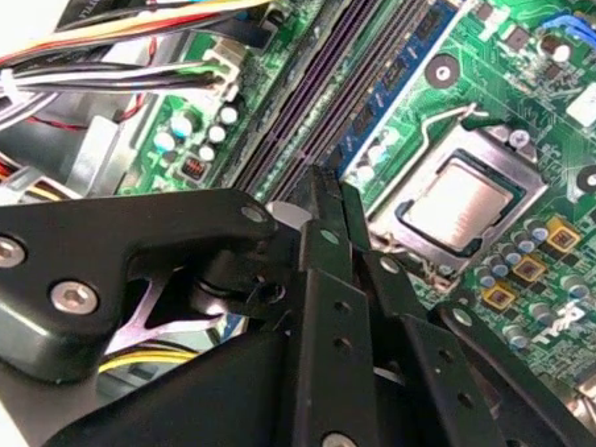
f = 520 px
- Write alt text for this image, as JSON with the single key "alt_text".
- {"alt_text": "Black gripper above a green computer motherboard with a silver processor, memory slots and coloured cables"}
- nearer the camera? the point at 591,284 or the point at 313,240
- The point at 313,240
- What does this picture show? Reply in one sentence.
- A black robotic gripper is held over the inside of a computer, above a green circuit board with a processor, memory slots and bundles of coloured wires.
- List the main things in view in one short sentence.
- There is a black gripper, a green motherboard, a processor in its socket, memory slots, capacitors and coloured cables.
- Which of the processor socket @ 460,205 and the point at 536,404 is at the greater distance from the camera?
- The processor socket @ 460,205
